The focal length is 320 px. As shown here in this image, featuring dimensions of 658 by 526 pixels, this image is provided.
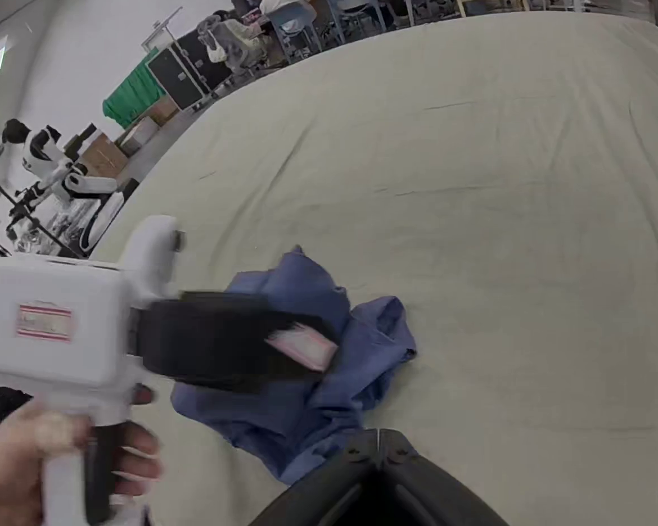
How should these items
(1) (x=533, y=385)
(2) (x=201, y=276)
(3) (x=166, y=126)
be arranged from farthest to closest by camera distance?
(3) (x=166, y=126)
(2) (x=201, y=276)
(1) (x=533, y=385)

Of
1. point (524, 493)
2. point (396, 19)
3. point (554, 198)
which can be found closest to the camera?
point (524, 493)

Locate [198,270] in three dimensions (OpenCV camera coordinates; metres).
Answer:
(-0.217, 0.008, 0.509)

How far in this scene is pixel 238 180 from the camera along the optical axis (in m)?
0.644

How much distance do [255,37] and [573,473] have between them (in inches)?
169.15

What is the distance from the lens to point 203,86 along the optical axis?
181.98 inches

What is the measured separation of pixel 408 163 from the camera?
42.1cm

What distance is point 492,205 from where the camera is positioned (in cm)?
31.3

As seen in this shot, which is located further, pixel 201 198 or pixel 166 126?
pixel 166 126

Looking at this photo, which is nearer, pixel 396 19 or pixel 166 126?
pixel 396 19

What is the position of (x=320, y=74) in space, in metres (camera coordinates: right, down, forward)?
(-0.043, -0.601, 0.919)

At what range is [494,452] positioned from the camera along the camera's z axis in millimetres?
179

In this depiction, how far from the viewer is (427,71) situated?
23.97 inches

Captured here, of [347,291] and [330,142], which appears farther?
[330,142]

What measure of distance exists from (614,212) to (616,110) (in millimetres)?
234

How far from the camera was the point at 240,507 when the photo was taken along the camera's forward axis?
0.788ft

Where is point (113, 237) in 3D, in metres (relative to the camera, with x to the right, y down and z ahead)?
(-0.759, -0.109, 0.976)

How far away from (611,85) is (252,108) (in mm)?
997

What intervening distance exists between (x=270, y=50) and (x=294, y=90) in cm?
345.0

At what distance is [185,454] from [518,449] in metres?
0.340

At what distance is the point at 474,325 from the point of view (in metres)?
0.246

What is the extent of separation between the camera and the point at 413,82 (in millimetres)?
592

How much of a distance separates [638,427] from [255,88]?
153.5 centimetres
